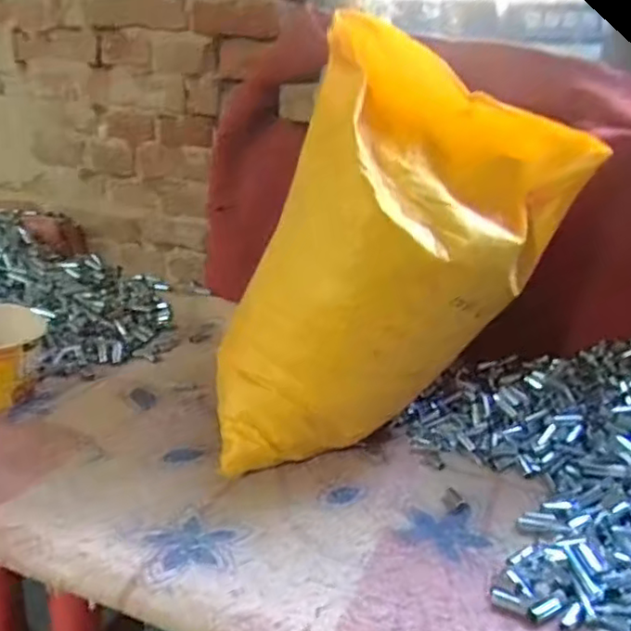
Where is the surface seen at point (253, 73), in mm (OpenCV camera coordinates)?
(-96, -377, 989)

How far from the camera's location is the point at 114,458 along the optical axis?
2.595 feet

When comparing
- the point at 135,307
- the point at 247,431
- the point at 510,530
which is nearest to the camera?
the point at 510,530

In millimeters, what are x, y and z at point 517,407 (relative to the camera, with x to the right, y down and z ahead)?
(278, 127, 872)

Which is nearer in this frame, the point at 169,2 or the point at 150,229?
the point at 169,2

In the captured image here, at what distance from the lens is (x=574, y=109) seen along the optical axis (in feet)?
3.32

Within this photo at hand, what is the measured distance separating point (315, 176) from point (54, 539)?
47.8cm

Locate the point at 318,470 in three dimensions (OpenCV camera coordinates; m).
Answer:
(0.004, 0.191, 0.786)

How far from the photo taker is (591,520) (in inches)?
27.41

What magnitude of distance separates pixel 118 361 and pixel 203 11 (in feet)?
1.93

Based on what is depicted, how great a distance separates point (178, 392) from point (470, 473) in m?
0.45

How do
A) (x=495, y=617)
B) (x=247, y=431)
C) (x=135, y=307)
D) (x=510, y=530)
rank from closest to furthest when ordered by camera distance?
(x=495, y=617) < (x=510, y=530) < (x=247, y=431) < (x=135, y=307)

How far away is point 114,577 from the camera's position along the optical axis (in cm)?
60.2

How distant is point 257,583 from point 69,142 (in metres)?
0.95

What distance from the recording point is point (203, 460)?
2.585ft

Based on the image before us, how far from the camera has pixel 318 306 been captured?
737mm

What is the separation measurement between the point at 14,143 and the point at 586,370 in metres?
1.13

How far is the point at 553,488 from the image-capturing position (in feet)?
2.53

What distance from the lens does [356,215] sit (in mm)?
703

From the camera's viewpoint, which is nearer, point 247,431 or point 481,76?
point 247,431

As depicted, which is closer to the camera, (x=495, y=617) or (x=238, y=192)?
(x=495, y=617)

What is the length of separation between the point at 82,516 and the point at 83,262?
2.158 ft

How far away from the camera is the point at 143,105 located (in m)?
1.14
